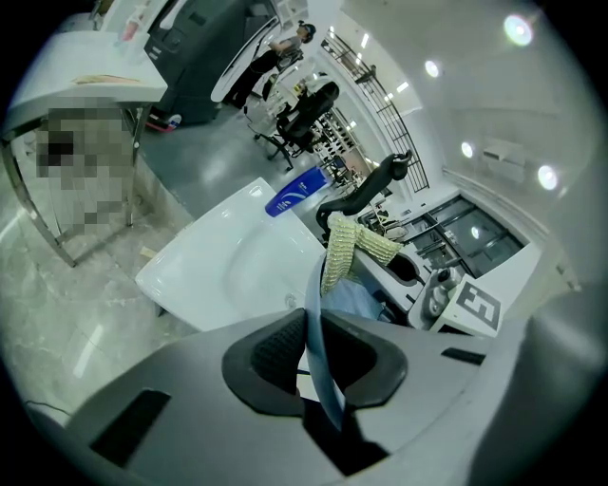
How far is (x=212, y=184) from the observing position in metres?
0.874

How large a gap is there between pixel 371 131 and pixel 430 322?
5.820 meters

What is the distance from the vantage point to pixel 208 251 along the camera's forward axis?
21.3 centimetres

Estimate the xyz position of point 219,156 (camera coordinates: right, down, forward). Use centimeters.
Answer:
(-73.3, -71.5, 99.3)

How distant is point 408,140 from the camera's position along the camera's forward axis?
12.949ft

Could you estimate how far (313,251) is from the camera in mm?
497

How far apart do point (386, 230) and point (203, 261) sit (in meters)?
5.420

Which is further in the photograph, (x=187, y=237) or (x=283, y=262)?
(x=283, y=262)

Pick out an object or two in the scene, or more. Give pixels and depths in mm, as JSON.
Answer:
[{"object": "plate", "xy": [314, 318], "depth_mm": 99}]

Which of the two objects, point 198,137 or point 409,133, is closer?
point 198,137

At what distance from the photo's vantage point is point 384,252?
0.560ft

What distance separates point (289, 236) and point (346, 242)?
283 millimetres

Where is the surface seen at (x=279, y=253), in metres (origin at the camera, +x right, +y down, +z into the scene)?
(-0.083, 0.038, 0.423)

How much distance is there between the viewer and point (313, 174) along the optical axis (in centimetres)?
30.3

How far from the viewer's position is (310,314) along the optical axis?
0.103 metres

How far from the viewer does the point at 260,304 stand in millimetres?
368

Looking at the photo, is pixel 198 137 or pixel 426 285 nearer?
pixel 426 285

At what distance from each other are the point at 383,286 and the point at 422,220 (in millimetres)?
6068
